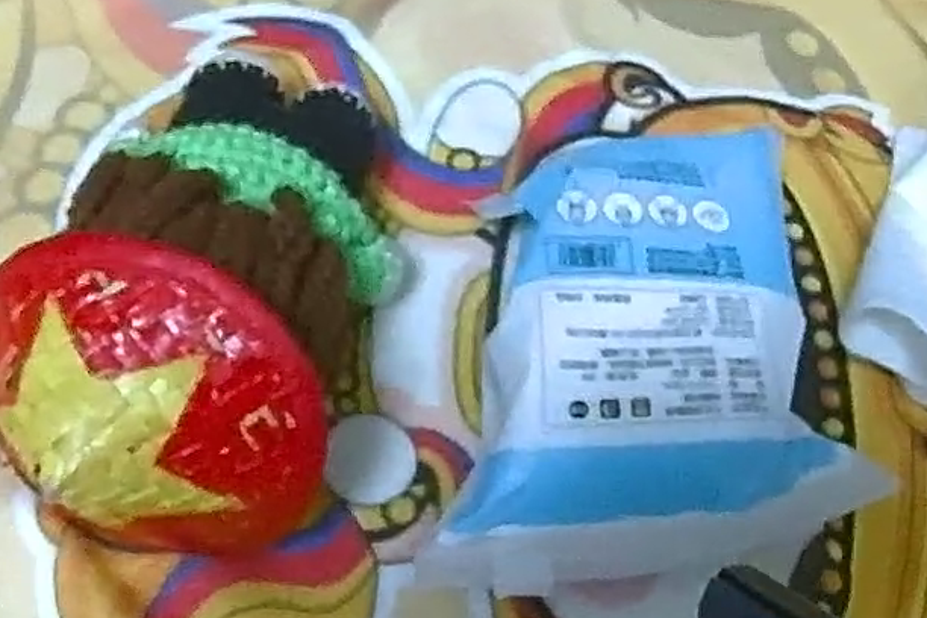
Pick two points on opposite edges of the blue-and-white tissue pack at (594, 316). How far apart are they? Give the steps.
Real span ≈ 9.4 cm
Endpoints: (545, 159), (674, 571)
Span in the image = √((674 - 545)² + (571 - 159)²) = 432 px
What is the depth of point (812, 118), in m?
0.31
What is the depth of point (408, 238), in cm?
28.6
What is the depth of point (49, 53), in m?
0.32
